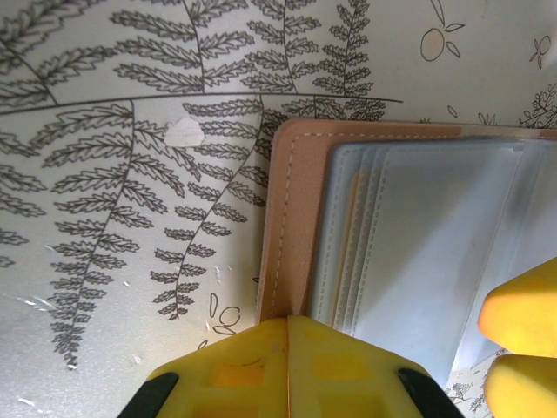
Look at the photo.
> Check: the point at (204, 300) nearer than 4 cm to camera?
no
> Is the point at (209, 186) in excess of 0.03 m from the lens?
yes
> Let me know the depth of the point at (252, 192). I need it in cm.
Looks like 8 cm.
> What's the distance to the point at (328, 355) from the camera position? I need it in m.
Its depth is about 0.07 m.
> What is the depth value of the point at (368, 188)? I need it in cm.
It's 9 cm away.
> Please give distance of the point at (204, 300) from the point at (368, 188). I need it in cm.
Best guess: 5 cm.
